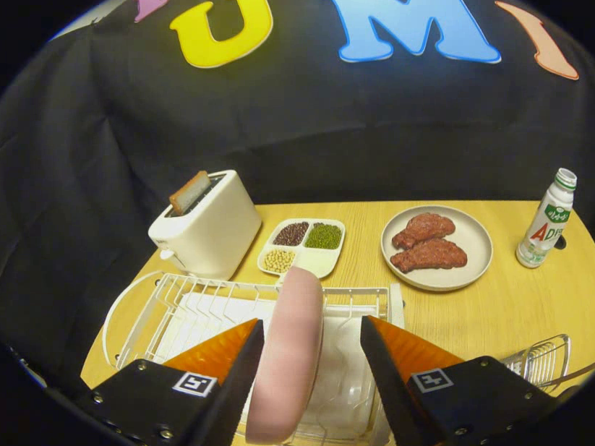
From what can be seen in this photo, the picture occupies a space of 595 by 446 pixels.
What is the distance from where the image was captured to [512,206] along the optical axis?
0.370 metres

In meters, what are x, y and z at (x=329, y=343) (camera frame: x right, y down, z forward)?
(0.039, 0.179, 0.268)

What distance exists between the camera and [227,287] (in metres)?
0.407

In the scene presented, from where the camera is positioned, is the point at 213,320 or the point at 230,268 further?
the point at 230,268

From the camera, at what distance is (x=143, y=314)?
0.313 m

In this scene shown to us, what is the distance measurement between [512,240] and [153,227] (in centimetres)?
66.6

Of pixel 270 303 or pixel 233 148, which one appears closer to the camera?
pixel 270 303

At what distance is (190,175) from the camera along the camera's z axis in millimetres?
701

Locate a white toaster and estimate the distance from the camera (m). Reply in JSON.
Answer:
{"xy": [206, 230], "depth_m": 0.390}

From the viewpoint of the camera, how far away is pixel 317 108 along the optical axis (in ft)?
1.535

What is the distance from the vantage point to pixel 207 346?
10.0 centimetres

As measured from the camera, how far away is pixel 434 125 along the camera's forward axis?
406 millimetres

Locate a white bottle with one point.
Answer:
(545,220)

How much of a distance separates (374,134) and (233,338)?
51.0 cm

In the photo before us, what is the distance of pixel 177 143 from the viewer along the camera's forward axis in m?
0.622

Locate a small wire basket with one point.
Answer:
(542,360)

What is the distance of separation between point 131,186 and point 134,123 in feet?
0.991

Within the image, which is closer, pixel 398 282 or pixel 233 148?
pixel 398 282

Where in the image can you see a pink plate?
[289,353]

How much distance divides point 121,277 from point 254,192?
0.692 m

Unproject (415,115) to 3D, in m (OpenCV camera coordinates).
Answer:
(0.244, -0.265, 0.409)

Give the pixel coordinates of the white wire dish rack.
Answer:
(173, 306)
